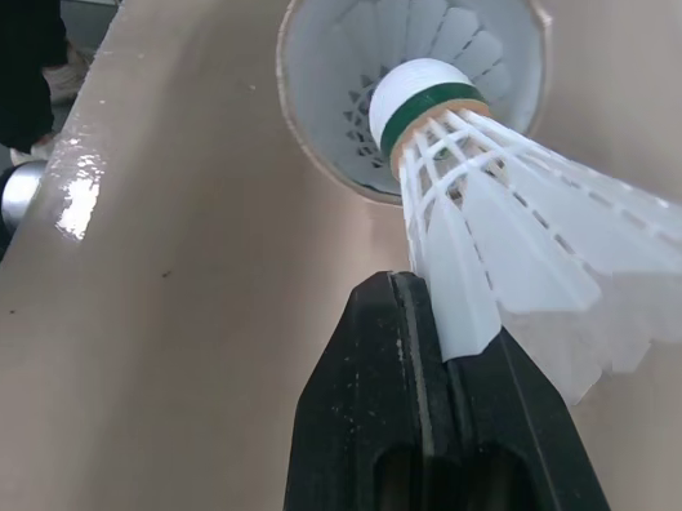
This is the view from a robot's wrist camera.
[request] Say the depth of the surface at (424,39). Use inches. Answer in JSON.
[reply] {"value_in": 5.8}
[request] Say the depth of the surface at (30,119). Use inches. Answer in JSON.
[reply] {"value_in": 36.9}
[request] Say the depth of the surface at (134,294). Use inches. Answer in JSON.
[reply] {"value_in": 8.9}
